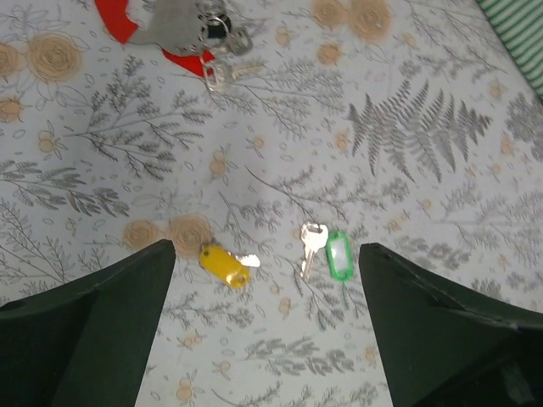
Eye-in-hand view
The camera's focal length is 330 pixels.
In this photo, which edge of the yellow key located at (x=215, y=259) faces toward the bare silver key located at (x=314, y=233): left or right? right
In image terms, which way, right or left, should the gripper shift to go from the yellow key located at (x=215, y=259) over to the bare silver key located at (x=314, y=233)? right
